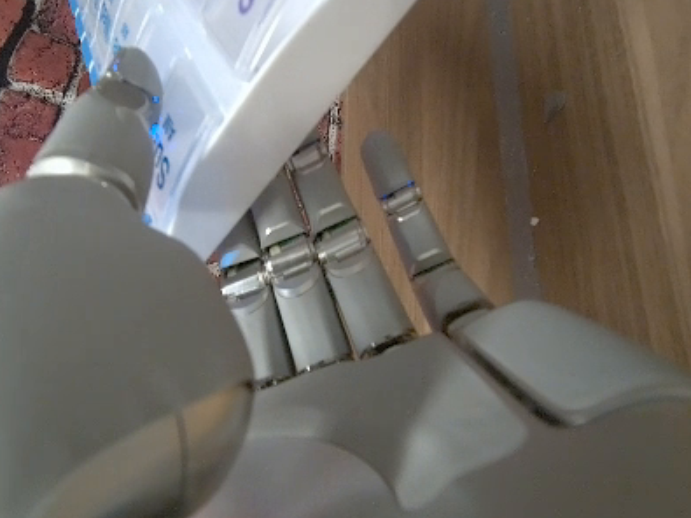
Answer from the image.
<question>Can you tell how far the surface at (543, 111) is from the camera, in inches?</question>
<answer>The camera is 11.3in from the surface at (543, 111).</answer>
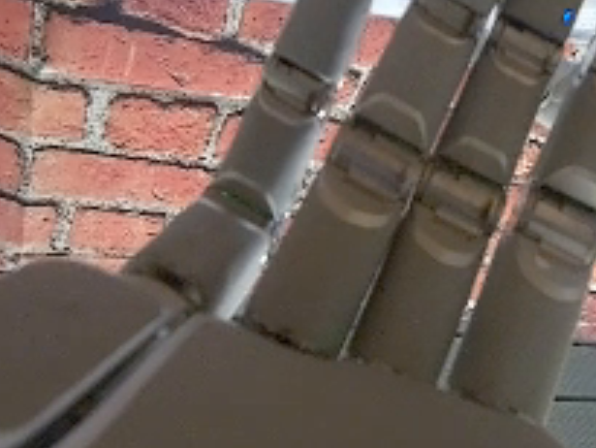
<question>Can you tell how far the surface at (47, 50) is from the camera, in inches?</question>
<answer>The camera is 23.3in from the surface at (47, 50).</answer>
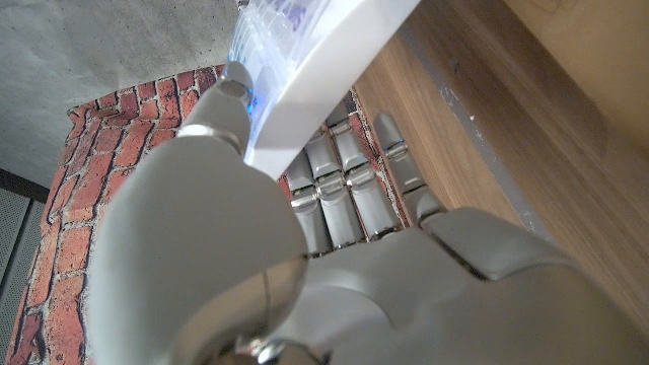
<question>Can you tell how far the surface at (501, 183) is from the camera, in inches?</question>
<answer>The camera is 10.1in from the surface at (501, 183).</answer>
